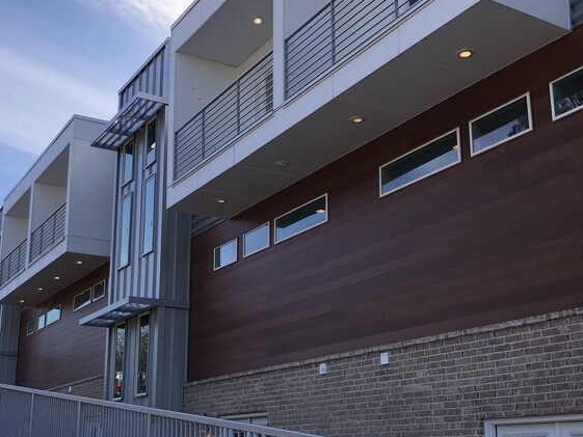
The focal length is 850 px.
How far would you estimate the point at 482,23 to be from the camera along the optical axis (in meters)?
9.38

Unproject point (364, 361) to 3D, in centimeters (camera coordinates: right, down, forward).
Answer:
(99, 195, 1147)

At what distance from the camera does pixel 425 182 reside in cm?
1111

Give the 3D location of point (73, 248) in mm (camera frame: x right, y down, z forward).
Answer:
(-5309, 731, 20311)

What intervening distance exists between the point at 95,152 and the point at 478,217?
13720mm

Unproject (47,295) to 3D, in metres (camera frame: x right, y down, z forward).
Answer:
(-7.65, 2.40, 26.03)

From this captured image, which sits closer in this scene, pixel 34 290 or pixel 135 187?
pixel 135 187

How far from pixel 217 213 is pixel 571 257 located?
798 cm

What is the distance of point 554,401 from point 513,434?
28.5 inches

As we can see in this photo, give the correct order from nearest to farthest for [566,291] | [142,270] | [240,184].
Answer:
[566,291] → [240,184] → [142,270]

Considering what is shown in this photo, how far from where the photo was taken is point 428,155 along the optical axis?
11224 millimetres

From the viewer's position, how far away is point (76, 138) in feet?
71.3

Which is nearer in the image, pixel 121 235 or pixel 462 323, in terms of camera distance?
pixel 462 323

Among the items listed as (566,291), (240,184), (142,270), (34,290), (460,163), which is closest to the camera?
(566,291)

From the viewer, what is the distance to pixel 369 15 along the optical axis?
11768 millimetres

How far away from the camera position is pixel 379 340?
11.3m

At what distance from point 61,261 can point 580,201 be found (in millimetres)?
15379

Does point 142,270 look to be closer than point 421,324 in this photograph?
No

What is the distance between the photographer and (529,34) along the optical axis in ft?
31.4

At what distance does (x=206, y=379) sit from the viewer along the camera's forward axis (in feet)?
50.7

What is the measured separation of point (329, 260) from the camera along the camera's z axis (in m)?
12.7

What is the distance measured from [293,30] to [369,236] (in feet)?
10.9

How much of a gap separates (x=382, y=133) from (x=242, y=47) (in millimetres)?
5291
